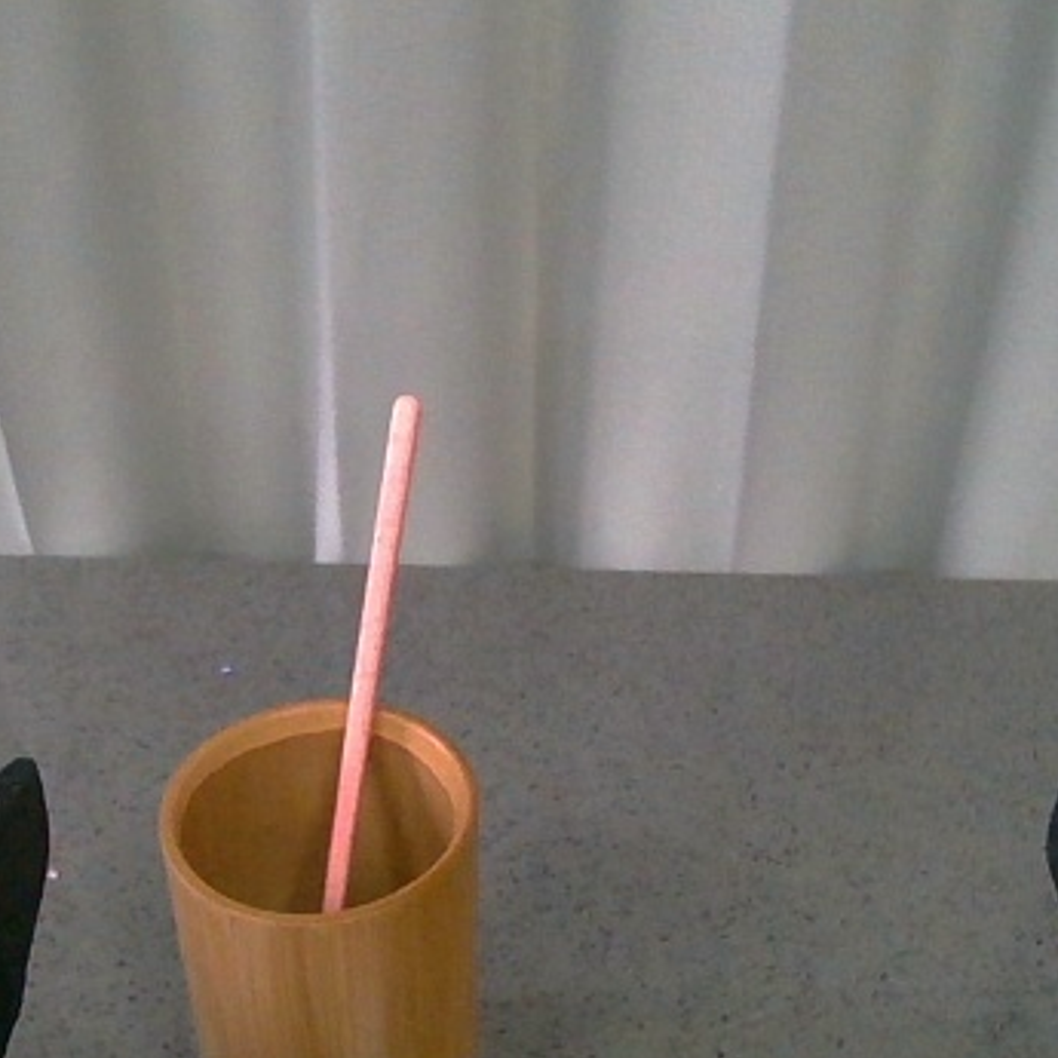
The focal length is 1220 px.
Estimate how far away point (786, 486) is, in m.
0.630
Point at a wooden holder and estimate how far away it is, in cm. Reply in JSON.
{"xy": [338, 1019], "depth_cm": 29.9}
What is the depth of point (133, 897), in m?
0.462
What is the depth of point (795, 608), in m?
0.629
